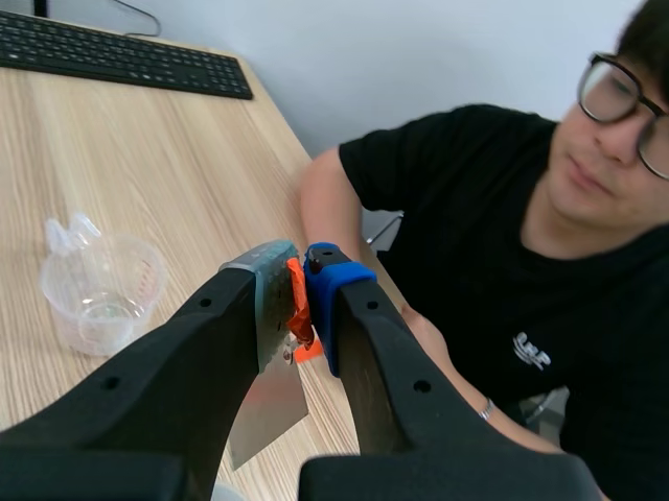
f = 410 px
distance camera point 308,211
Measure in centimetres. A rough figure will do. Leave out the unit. 59
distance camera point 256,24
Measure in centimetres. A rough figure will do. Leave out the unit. 81
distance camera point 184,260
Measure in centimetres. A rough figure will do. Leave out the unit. 49
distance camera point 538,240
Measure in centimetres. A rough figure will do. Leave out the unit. 50
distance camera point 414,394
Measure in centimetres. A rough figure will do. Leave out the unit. 7
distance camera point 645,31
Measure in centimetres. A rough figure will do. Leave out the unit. 30
